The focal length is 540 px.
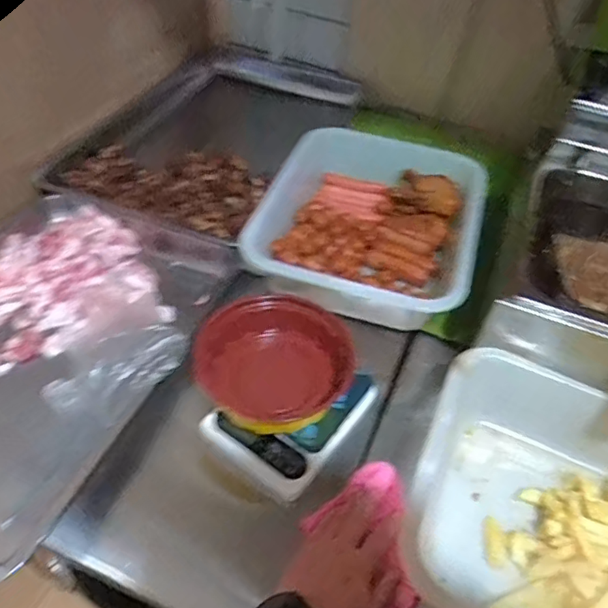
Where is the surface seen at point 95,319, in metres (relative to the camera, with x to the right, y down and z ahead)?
(-0.260, 0.019, 0.674)

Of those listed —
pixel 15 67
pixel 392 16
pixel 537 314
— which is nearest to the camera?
pixel 537 314

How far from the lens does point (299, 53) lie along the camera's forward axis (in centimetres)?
123.8

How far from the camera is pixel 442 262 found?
804 millimetres

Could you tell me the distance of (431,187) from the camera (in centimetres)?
89.5

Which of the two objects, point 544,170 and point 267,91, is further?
point 267,91

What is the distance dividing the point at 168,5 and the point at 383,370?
95.4 centimetres

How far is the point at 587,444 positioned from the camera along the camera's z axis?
608mm

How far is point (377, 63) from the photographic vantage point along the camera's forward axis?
1.216m

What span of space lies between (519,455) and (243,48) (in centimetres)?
103.3

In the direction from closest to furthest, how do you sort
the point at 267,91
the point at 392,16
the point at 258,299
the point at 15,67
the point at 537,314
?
the point at 537,314, the point at 258,299, the point at 15,67, the point at 392,16, the point at 267,91

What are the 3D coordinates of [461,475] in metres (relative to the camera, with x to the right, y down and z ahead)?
(0.181, 0.198, 0.624)

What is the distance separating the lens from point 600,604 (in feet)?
1.582

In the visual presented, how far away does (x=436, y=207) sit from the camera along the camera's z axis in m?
0.868

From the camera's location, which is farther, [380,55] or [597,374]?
[380,55]

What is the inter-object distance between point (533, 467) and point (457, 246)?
1.056 feet

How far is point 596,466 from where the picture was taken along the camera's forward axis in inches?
24.11

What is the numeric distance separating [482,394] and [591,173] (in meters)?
0.392

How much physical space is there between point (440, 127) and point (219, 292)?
0.695 meters

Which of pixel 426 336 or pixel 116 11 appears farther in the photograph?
pixel 116 11

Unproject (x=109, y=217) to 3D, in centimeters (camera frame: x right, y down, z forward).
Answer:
(-28.6, -12.7, 79.5)

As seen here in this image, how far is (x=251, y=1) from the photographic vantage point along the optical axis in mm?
1167

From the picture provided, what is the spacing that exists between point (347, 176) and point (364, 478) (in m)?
0.571
